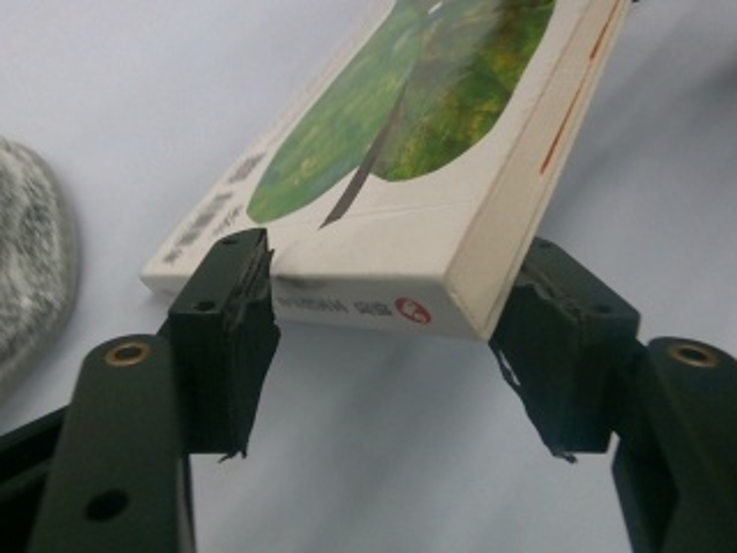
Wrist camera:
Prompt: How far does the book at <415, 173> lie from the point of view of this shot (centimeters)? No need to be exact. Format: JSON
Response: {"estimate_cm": 10}

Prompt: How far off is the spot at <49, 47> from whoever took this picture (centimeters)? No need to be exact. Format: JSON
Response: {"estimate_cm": 22}

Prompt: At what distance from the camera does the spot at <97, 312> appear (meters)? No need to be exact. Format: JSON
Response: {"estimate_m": 0.17}

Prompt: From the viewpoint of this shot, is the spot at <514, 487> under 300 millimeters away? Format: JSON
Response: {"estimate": true}

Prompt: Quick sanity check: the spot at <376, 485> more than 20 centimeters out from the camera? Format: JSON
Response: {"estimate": false}

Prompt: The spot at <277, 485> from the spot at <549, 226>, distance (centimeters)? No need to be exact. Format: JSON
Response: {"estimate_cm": 14}

